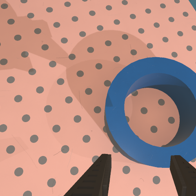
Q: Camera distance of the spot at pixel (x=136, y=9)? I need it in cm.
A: 27.7
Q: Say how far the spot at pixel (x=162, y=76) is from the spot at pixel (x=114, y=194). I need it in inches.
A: 5.4
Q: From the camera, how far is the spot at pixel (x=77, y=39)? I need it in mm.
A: 264
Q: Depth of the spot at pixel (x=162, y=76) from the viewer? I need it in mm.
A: 206
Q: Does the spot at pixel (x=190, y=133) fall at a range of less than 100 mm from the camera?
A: no
